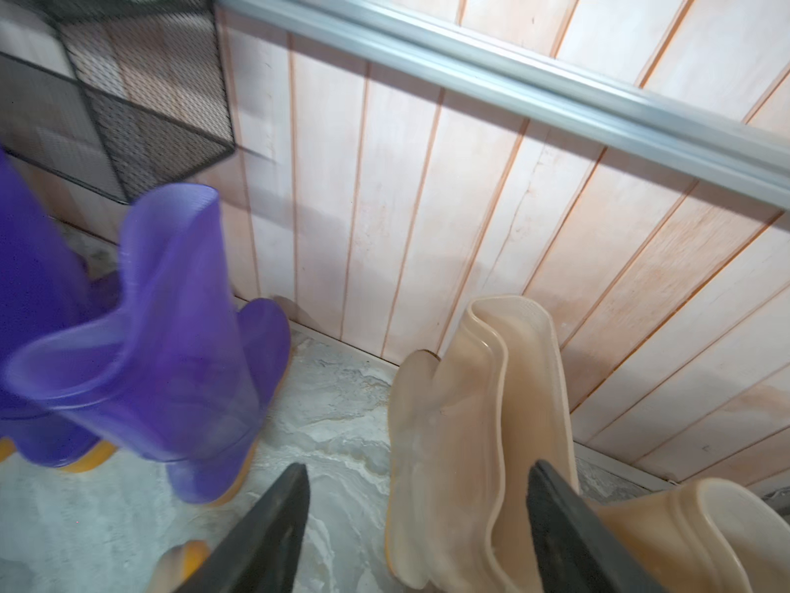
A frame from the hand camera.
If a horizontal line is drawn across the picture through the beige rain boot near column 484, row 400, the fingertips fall below it.
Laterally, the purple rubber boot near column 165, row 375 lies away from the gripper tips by 0.143 metres to the left.
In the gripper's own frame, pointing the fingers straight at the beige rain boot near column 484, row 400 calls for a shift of 0.036 metres to the right and 0.053 metres down.
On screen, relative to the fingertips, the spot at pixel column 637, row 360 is higher.
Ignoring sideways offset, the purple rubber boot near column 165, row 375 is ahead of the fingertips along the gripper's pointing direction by 0.081 metres.
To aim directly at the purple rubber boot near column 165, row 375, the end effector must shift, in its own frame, down.
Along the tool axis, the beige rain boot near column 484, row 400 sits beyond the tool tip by 0.086 metres.
